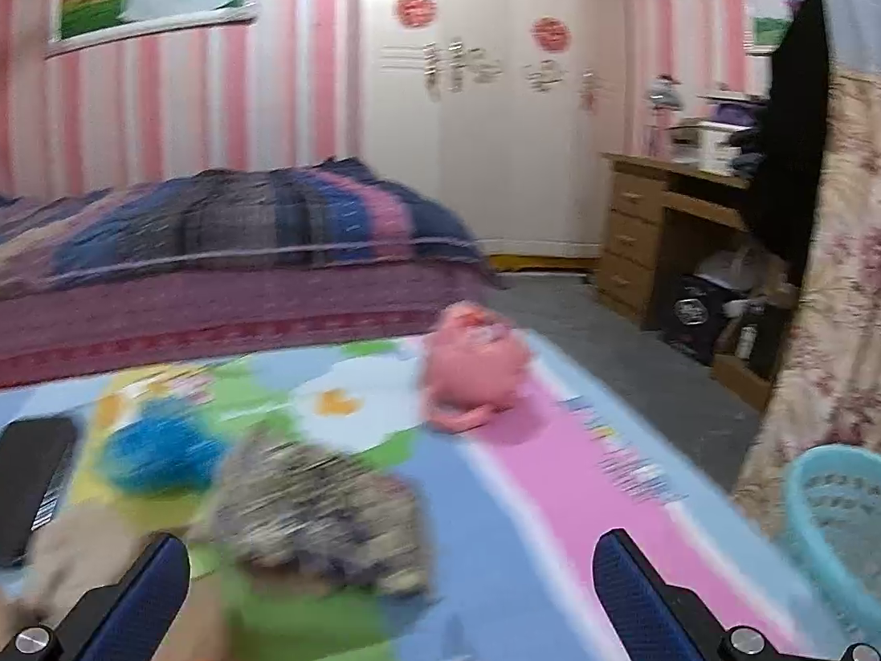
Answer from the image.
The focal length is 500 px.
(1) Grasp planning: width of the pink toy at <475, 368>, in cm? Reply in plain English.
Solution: The real width of the pink toy at <475, 368> is roughly 7.6 cm.
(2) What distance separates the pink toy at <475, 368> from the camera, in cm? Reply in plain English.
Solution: Measured from the camera, the pink toy at <475, 368> is 36.5 cm away.
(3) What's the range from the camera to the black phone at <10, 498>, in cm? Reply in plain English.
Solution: The estimated depth of the black phone at <10, 498> from the camera is 26.3 cm.
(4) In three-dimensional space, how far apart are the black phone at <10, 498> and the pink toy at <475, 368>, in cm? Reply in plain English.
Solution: The black phone at <10, 498> and the pink toy at <475, 368> sit about 35.0 cm from each other.
